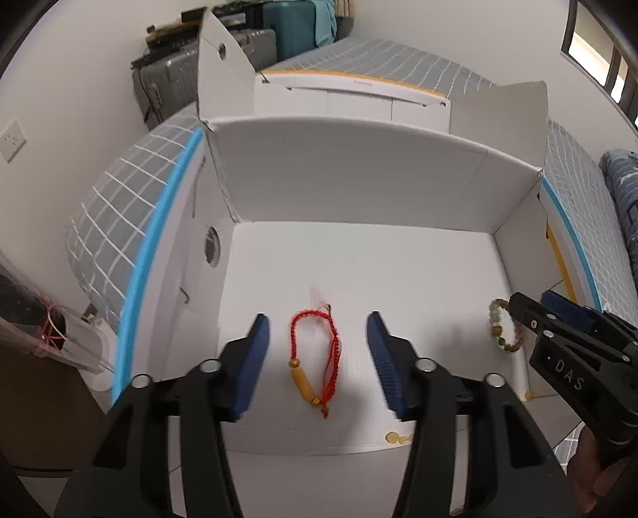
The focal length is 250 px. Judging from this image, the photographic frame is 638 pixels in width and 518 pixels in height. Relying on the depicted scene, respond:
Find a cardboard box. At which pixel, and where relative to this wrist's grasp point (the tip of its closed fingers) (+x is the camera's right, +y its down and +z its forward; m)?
(358, 187), offset (0.037, -0.102, 0.082)

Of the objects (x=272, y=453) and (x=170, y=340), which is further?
(x=272, y=453)

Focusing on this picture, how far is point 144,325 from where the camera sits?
89mm

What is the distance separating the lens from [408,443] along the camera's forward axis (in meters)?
0.153

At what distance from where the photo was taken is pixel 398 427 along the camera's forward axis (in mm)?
161

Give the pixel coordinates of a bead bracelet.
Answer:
(505, 328)

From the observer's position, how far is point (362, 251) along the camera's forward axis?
24.2cm

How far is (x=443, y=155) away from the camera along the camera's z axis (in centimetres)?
17.5

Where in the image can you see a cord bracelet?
(314,354)

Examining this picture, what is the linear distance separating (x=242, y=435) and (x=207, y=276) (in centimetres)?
13.3

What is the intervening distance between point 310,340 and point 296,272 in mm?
65

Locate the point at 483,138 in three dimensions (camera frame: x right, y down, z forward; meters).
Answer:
(0.244, -0.182, 0.265)

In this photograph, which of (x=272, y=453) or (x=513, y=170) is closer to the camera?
(x=272, y=453)

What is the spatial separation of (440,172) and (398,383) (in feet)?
0.629

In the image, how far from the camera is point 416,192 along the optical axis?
21.7 cm

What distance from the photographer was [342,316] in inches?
8.22

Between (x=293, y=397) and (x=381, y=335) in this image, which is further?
(x=293, y=397)

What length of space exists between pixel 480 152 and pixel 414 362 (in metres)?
0.194

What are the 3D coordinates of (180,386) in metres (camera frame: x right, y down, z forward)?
(-0.047, 0.043, 0.067)

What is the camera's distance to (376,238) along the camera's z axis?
0.821 ft
